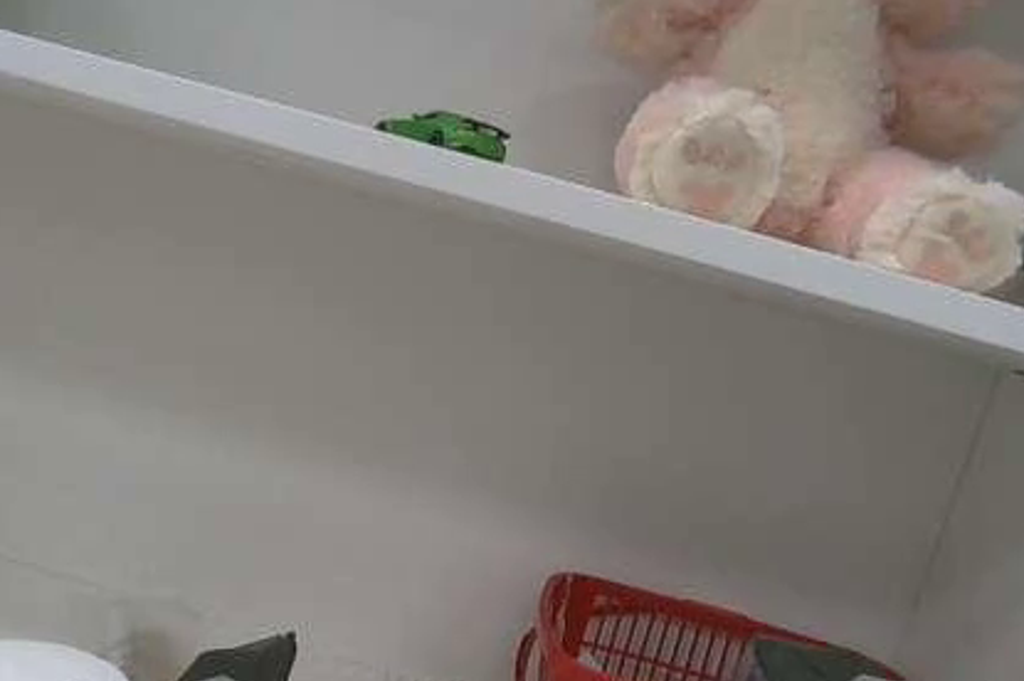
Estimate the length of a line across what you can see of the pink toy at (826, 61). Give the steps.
Real size: about 19.8 cm
Edges: (632, 61), (1003, 61)
Apparent size = 1003 - 632 = 371 px
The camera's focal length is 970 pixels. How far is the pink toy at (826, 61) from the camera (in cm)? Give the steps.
Depth = focal length * real size / apparent size = 970 * 19.8 / 371 = 51.8 cm
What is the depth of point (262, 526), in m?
0.697
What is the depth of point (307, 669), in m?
0.680
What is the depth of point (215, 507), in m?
0.697
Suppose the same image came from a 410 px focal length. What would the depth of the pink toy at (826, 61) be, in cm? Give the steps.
Depth = focal length * real size / apparent size = 410 * 19.8 / 371 = 21.9 cm
